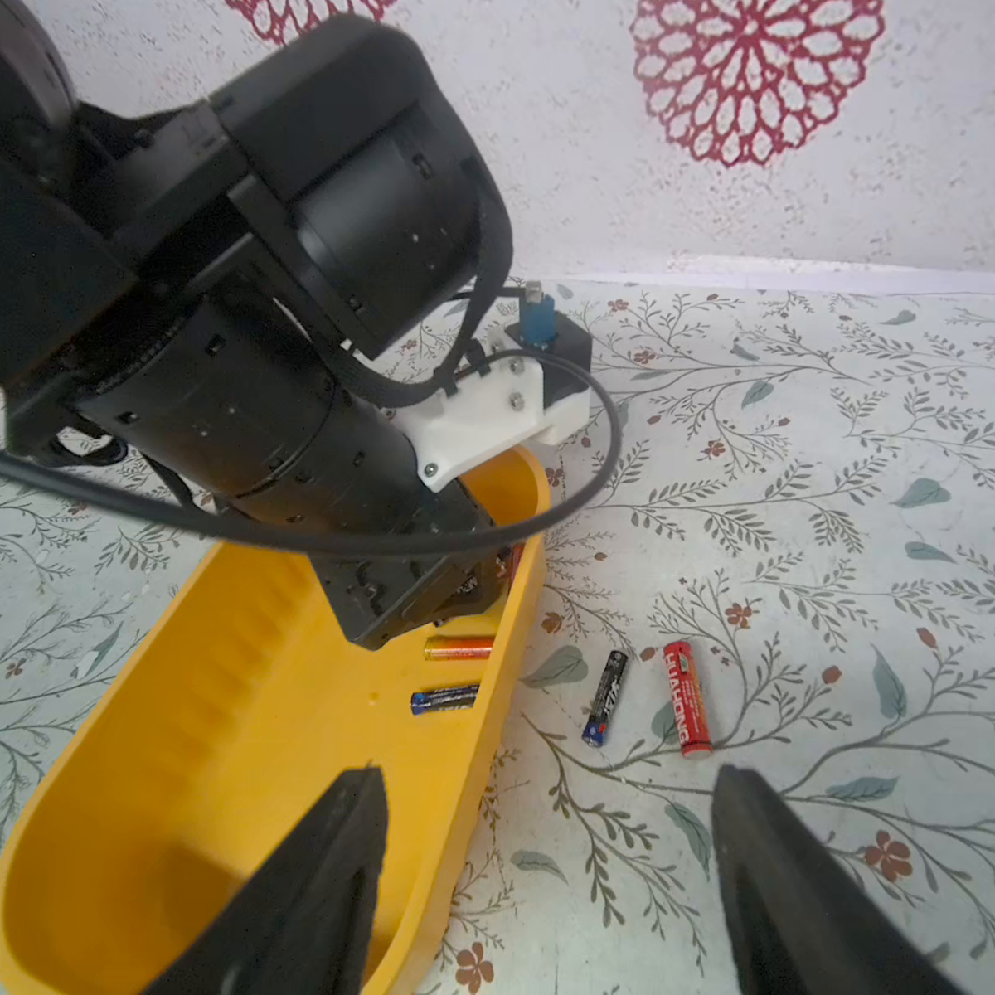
Question: how far to the shallow yellow-orange plastic storage box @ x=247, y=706 from the fingertips
Report lengths in centimetres.
Answer: Approx. 25.4 centimetres.

Question: How far ahead of the fingertips, along the approach axis, is the orange battery @ x=446, y=647, in centimetres?
Answer: Approx. 16.1 centimetres.

Question: Give me the side offset to the red battery @ x=695, y=737, measured from the fingertips. Report lengths in centimetres.
Answer: 6.3 centimetres right.

Question: You're trying to reach the orange battery @ x=446, y=647. Move left or right?
Answer: Left.

